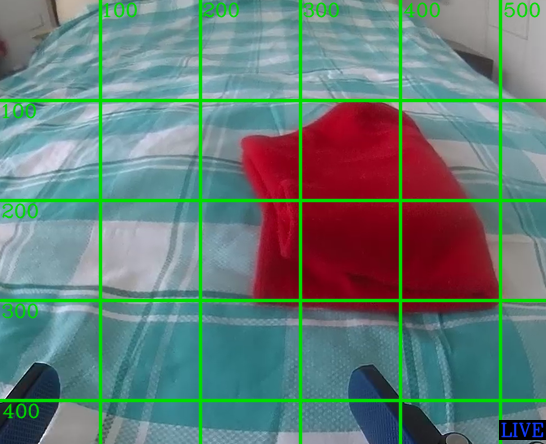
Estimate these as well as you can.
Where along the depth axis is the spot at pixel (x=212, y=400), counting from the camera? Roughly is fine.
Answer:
17 cm
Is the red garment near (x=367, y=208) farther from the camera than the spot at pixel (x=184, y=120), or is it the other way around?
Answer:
the spot at pixel (x=184, y=120)
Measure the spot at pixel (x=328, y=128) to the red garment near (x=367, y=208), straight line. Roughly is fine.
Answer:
17 cm
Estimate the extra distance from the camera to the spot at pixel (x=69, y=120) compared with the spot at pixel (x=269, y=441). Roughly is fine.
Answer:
34 cm
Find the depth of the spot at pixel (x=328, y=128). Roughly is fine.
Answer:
36 cm
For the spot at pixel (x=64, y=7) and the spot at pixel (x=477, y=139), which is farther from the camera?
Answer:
the spot at pixel (x=64, y=7)
